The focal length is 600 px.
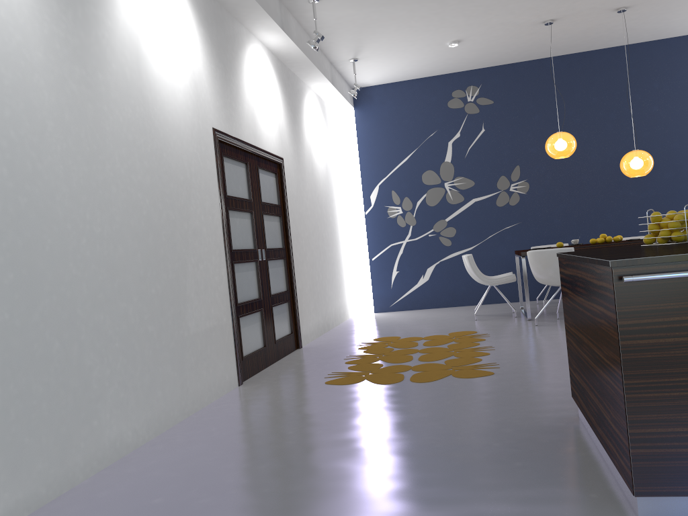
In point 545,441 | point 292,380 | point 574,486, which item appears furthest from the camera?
point 292,380

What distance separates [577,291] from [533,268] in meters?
3.80

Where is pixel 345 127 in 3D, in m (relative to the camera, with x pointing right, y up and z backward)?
(0.02, 2.09, -9.59)

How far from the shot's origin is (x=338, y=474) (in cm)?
262

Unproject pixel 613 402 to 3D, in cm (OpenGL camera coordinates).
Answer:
(94, -51, -208)

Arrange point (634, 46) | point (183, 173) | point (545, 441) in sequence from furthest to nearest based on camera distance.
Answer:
point (634, 46) → point (183, 173) → point (545, 441)

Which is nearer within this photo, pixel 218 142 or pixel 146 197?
pixel 146 197

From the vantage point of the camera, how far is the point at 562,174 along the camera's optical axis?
339 inches

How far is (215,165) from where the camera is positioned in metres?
4.70

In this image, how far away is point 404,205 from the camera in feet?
29.9

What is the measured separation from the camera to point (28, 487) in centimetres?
252

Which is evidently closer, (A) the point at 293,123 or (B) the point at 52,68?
(B) the point at 52,68

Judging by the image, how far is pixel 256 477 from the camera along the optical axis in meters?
2.68

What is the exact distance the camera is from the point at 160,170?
3.85m

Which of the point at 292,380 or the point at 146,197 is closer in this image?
the point at 146,197

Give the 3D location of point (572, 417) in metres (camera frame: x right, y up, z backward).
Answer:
(1.18, -0.83, -3.08)

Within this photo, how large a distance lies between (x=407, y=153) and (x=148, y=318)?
6252mm

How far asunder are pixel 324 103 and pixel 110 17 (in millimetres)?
5388

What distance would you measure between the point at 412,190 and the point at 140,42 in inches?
229

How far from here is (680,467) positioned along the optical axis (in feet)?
6.16

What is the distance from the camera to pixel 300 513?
7.39 feet

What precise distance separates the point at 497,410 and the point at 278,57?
4.74 metres

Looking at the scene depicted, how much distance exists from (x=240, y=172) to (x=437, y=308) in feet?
15.3
